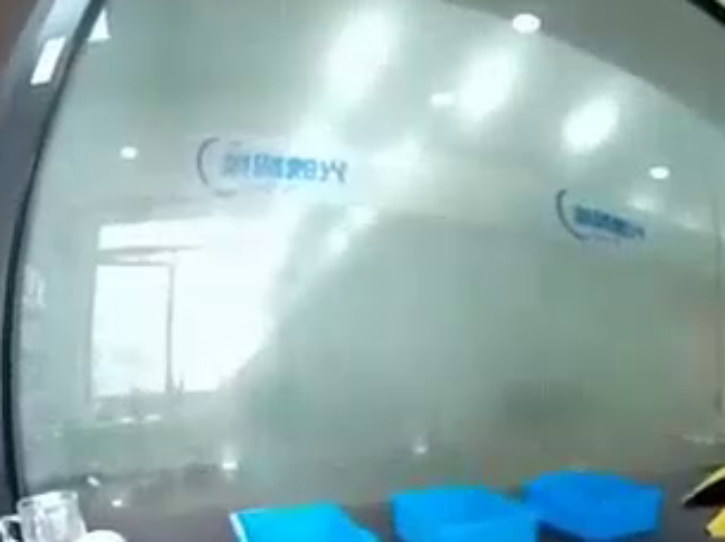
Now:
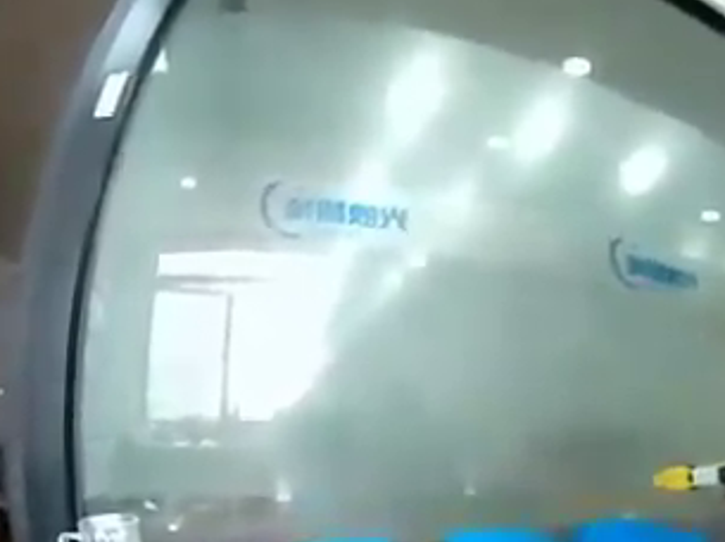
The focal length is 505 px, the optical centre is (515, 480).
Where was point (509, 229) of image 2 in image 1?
[454, 183]
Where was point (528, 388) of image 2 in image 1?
[474, 343]
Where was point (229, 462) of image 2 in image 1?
[171, 433]
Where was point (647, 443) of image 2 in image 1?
[596, 397]
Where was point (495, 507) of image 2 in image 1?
[444, 466]
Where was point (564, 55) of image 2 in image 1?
[514, 11]
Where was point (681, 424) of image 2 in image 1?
[629, 378]
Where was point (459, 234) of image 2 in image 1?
[402, 189]
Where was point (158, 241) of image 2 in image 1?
[96, 211]
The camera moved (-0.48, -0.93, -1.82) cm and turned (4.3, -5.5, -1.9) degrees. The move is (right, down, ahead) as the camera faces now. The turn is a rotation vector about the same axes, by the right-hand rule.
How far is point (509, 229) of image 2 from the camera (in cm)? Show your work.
In image 1: (454, 183)
Lens distortion: too large to triangulate
Depth ≈ 80.7 cm
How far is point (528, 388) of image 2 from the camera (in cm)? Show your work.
In image 1: (474, 343)
Lens distortion: small
With the camera's turn undone = (474, 343) rotated by (-4.3, 5.5, 1.9) degrees = (527, 383)
Shift in y = 383 - 388 = -5 px, too small to triangulate
Depth ≈ 86.4 cm
